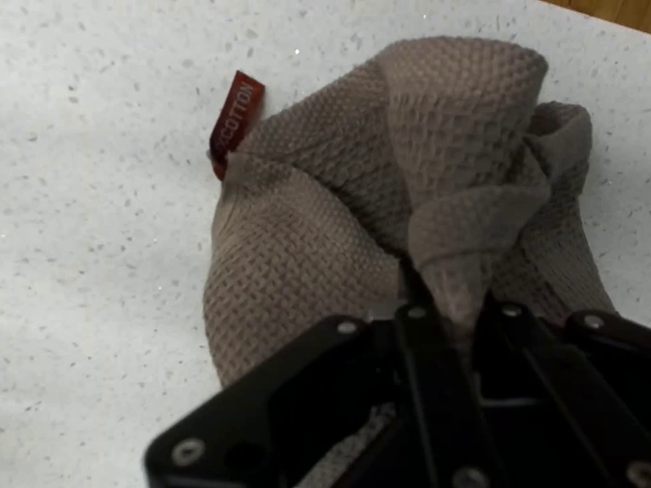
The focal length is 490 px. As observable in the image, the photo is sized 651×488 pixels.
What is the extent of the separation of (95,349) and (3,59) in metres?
0.133

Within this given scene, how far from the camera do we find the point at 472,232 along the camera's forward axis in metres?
0.133

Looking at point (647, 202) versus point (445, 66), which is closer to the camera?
point (445, 66)

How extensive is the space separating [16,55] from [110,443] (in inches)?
7.70

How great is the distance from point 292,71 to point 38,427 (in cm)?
22.1

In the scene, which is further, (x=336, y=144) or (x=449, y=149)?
(x=336, y=144)

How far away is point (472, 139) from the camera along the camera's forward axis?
13.7 cm

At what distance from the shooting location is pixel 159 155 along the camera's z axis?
20.8 centimetres

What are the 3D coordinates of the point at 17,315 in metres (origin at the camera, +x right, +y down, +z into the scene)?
(-0.141, 0.033, 0.234)

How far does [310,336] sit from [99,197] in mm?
140

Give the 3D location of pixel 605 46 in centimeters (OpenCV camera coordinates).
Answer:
(11.9, -8.4, 20.4)

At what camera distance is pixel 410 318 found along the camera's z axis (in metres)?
0.120

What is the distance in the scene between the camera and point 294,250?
0.530ft

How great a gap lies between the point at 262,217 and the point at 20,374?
6.46 inches

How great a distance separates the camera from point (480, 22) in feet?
0.643

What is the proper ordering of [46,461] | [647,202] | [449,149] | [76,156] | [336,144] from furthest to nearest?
[46,461] → [647,202] → [76,156] → [336,144] → [449,149]

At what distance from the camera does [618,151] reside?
22.5 cm

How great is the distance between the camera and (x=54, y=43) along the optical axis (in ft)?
0.615

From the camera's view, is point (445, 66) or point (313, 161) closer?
point (445, 66)

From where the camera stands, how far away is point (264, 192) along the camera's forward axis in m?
0.177

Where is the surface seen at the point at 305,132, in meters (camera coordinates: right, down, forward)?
(-0.007, -0.040, 0.176)

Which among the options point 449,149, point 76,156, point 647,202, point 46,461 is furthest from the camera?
point 46,461

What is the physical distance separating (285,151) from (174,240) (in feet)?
0.254
